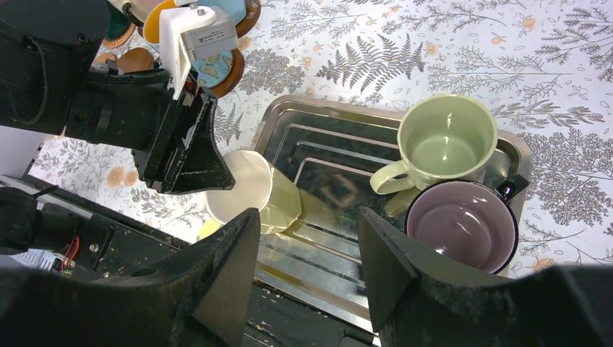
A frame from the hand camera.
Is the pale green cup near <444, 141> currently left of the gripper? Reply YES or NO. NO.
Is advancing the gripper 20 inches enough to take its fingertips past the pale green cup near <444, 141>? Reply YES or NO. YES.
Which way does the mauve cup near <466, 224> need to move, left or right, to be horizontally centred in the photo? Left.
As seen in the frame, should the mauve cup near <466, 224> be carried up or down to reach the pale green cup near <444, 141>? Up.
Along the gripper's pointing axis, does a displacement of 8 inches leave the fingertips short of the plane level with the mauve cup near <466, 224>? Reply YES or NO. NO.
